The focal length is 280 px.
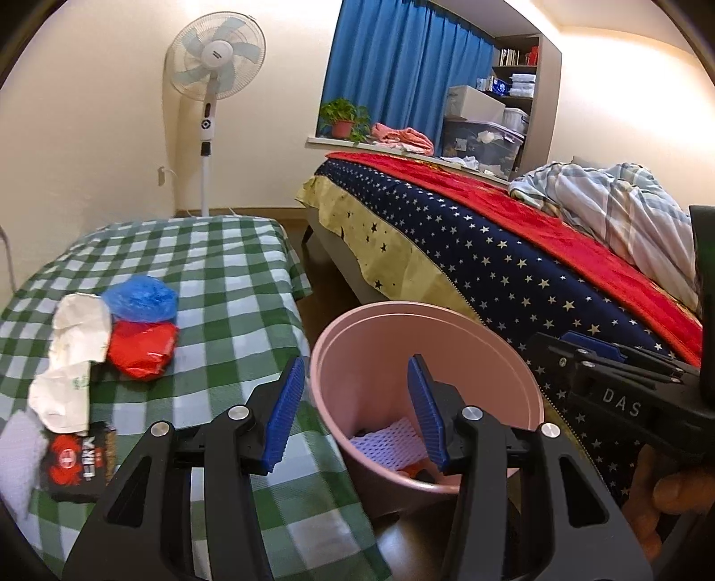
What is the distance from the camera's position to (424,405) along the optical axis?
0.298 ft

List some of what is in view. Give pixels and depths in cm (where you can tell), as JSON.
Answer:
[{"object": "blue bag", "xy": [140, 298], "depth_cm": 20.4}, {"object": "pink bucket", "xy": [428, 326], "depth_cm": 36.0}, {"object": "black-and-red packet", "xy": [77, 460]}, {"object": "green checked table", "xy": [233, 277], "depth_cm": 32.0}, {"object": "red bag", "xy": [143, 349], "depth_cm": 17.4}, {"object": "standing fan", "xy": [214, 58]}]

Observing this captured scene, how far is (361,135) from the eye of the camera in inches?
63.10

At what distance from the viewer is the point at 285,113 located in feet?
3.985

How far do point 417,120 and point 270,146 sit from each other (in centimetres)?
146.8

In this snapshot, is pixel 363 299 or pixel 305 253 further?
pixel 305 253

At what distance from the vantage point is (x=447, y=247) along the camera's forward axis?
0.395 m

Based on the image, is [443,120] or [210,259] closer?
[210,259]

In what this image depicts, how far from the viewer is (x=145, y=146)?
0.695 metres

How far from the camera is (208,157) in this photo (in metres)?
1.028

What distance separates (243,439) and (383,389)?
35.3 cm

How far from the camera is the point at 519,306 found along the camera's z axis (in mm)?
288

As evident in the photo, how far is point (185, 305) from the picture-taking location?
10.24 inches

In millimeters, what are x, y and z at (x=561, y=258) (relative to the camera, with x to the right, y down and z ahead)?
(235, -39, 253)

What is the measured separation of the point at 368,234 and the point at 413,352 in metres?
0.343

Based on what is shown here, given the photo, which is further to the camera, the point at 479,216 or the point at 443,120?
the point at 443,120

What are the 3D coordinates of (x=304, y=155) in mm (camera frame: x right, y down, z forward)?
(-298, -769, 1398)

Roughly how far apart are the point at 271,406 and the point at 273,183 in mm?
1544
